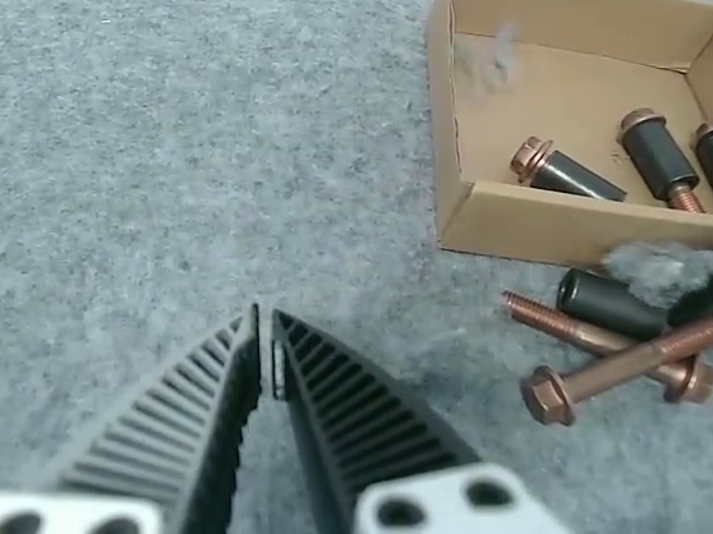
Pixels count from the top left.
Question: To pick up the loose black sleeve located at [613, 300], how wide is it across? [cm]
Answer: I'd estimate 1.6cm.

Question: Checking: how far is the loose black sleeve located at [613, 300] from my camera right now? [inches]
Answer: Its depth is about 7.9in.

